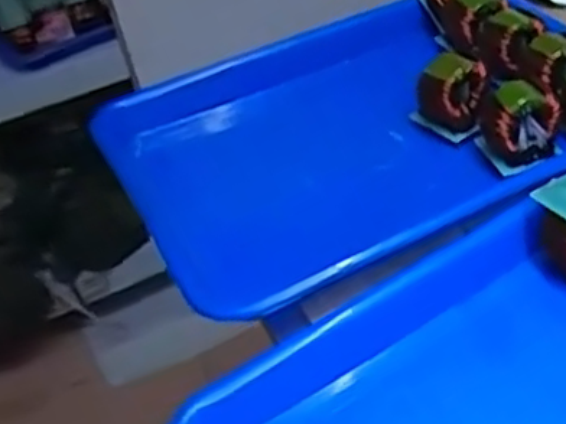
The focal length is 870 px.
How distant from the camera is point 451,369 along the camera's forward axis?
457 mm

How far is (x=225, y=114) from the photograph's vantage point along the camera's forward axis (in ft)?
2.183

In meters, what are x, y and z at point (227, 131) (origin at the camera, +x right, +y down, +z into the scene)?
(-0.039, -0.060, 0.674)

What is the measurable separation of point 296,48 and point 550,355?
0.312m

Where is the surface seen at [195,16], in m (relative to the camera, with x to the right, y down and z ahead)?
(-0.064, -0.150, 0.691)

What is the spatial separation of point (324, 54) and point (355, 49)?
2.5 centimetres

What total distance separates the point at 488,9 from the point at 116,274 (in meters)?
1.028

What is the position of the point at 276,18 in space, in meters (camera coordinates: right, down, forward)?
(-0.003, -0.159, 0.724)

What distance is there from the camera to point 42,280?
4.942ft

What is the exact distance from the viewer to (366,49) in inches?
26.45

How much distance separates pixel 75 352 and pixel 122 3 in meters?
1.043

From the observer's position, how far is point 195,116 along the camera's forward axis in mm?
657

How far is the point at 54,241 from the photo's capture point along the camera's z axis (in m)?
1.477

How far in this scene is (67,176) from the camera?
5.190ft

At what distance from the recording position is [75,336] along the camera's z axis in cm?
157.7

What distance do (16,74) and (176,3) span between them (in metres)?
0.699

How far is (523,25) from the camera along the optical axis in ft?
1.940

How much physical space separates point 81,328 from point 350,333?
47.22 inches
